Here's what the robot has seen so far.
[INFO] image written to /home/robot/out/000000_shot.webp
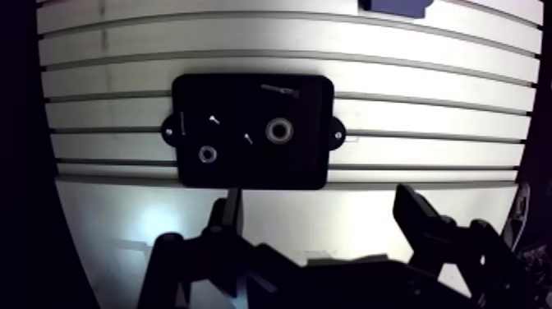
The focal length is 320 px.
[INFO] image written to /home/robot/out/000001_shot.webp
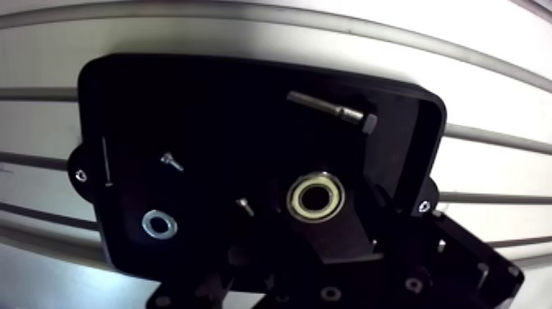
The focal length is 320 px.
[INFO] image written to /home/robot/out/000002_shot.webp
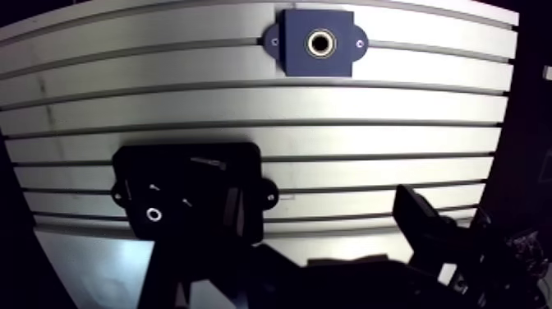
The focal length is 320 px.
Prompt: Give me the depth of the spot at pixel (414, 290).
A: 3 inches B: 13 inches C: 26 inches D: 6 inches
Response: A

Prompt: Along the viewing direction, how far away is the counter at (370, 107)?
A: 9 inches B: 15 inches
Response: B

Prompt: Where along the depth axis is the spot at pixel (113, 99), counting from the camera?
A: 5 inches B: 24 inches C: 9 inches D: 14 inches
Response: D

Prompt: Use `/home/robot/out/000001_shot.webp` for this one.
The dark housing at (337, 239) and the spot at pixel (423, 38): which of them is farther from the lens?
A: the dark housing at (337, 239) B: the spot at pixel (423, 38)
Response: A

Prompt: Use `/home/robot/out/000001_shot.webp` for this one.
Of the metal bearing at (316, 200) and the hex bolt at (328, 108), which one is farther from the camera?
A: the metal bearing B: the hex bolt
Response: A

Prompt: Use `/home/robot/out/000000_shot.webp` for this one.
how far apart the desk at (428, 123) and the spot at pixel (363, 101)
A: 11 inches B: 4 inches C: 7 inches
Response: B

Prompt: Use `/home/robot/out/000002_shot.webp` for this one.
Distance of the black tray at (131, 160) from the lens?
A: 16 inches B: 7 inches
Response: A

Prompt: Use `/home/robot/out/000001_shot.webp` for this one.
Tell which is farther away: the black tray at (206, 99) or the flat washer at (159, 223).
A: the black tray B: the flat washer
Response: B

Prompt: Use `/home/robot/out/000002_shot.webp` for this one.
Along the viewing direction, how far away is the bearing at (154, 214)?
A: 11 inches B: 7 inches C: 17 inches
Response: C

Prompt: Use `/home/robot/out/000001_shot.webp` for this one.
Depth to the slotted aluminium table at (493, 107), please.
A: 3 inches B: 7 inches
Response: B

